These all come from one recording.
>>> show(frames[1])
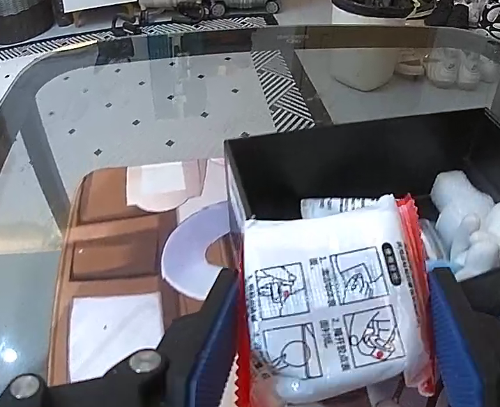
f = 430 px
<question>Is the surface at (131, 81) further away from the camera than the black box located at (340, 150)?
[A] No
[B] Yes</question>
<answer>B</answer>
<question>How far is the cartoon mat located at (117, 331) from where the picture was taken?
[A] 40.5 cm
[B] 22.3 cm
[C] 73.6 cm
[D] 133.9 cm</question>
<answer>B</answer>
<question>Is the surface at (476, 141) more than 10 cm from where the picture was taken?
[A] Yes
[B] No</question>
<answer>A</answer>
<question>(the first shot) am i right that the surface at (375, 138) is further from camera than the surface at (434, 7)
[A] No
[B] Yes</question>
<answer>A</answer>
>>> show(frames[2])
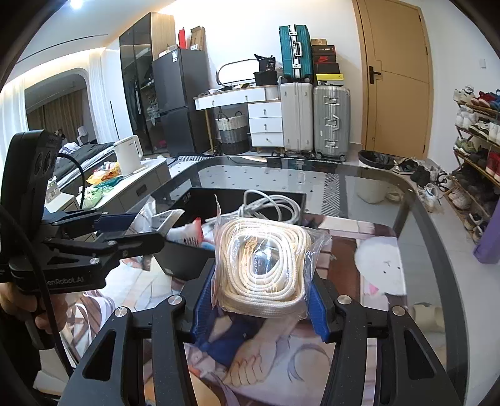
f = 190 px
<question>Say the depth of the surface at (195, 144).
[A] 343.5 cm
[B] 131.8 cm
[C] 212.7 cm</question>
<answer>C</answer>
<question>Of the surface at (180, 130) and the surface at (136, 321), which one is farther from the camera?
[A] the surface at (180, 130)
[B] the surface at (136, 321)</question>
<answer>A</answer>
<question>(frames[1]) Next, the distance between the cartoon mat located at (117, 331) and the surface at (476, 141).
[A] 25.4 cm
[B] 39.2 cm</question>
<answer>A</answer>
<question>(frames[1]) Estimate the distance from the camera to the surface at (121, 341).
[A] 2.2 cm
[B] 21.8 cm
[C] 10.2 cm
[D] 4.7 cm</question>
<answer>B</answer>
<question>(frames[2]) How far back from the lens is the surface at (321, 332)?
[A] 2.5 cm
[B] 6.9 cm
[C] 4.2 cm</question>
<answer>B</answer>
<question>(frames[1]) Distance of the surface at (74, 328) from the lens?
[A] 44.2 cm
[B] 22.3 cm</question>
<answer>B</answer>
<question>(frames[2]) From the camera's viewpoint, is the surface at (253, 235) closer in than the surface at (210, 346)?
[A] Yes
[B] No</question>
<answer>A</answer>
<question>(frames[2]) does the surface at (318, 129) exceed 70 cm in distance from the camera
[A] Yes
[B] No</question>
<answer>A</answer>
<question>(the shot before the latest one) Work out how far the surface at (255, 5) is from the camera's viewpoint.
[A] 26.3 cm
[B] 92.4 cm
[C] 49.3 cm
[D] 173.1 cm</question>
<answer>D</answer>
